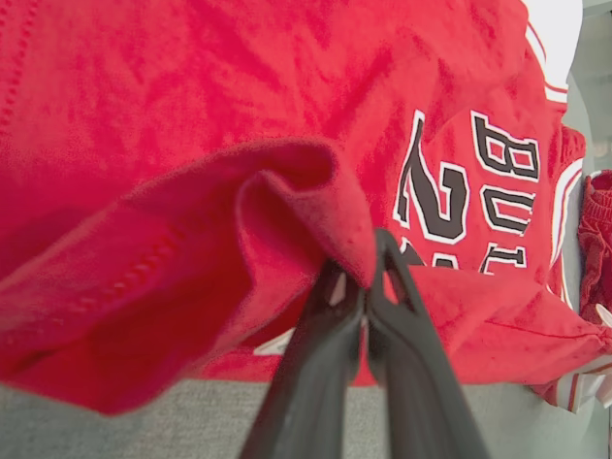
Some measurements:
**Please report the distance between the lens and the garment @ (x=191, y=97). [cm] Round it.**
12

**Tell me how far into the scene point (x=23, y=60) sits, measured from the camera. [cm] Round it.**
9

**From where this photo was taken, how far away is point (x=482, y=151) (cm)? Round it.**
23

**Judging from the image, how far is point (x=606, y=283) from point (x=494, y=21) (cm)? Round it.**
33

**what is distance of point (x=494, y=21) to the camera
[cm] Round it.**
21

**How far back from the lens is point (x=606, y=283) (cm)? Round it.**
42

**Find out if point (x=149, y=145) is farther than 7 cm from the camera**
yes

